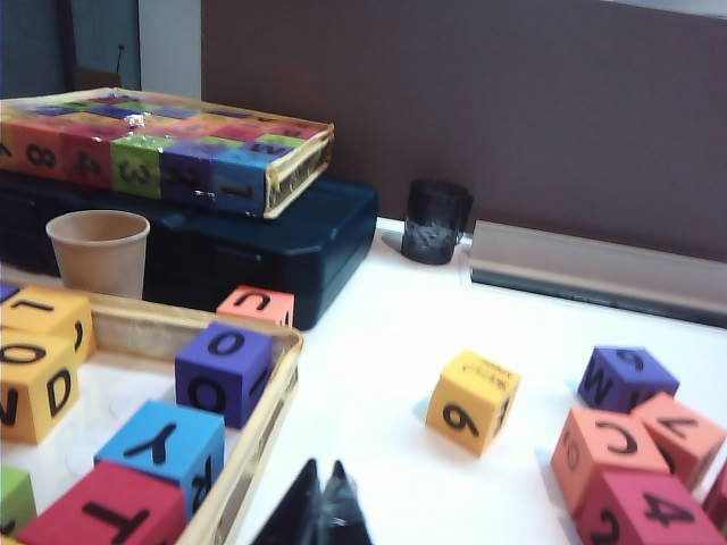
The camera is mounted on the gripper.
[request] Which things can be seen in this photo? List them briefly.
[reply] Lettered cubes, wooden tray, paper cup, dark mug, black case, colourful box
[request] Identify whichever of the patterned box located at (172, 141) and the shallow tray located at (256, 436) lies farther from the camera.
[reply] The patterned box lies farther out.
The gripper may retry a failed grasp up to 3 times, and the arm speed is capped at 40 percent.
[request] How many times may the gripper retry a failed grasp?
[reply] 3 times
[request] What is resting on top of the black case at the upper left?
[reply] A colourful box with letters and numbers
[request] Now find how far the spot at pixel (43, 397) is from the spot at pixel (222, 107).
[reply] Around 0.505 m, point to point.
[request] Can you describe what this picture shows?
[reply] Colourful cubes marked with letters and numbers sit on a white table and in a wooden-edged tray, with a paper cup, a dark mug and a black case behind them.
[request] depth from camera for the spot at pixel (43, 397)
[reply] Its depth is about 0.332 m.
